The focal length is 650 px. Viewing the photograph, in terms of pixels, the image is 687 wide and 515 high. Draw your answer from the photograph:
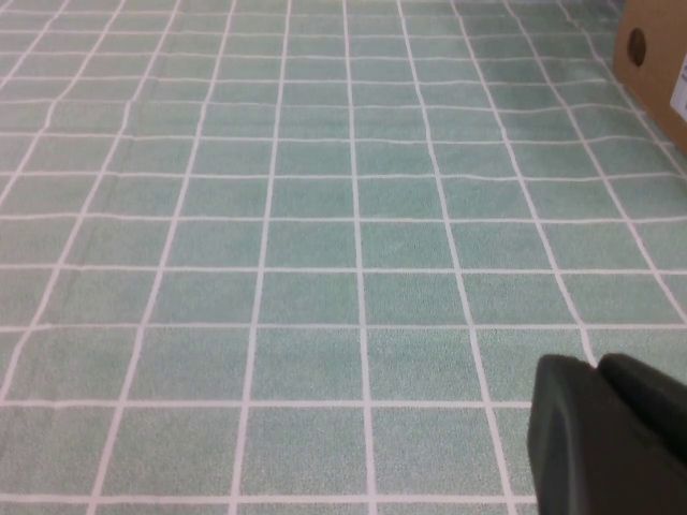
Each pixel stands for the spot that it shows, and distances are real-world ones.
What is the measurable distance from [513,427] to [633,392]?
0.507 ft

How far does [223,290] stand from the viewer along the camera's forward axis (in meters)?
0.300

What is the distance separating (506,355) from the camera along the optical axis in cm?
27.2

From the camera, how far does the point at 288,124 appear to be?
0.411 metres

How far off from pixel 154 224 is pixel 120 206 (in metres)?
0.026

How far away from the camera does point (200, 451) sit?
0.238 m

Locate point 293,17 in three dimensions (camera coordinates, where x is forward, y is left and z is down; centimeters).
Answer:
(53.9, 3.8, -20.7)

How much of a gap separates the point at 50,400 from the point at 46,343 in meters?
0.031

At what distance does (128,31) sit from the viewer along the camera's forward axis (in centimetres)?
51.2

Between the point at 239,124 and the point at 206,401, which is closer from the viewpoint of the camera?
the point at 206,401

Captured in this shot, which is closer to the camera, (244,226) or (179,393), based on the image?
(179,393)

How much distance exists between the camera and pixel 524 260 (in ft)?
1.042

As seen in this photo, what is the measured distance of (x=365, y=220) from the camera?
1.116ft

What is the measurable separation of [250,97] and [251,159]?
76 mm

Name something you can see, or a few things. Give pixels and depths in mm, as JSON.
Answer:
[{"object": "box", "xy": [649, 59], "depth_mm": 418}]

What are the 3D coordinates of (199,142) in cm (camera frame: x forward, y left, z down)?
(39.4, 8.5, -7.6)

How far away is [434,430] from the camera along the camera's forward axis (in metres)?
0.245

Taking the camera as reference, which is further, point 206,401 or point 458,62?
point 458,62
